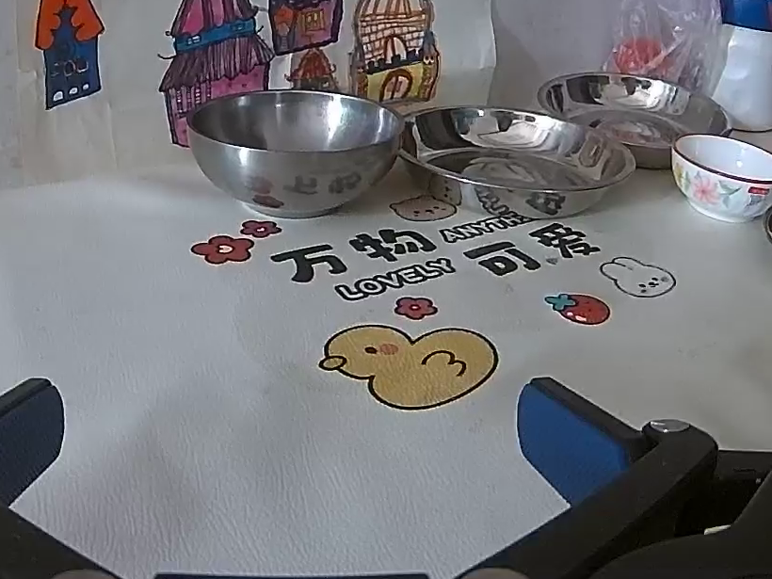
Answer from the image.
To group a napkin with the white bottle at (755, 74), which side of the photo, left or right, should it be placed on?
right

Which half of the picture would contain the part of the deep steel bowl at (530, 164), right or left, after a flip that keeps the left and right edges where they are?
right

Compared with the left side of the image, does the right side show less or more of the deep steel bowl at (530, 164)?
more

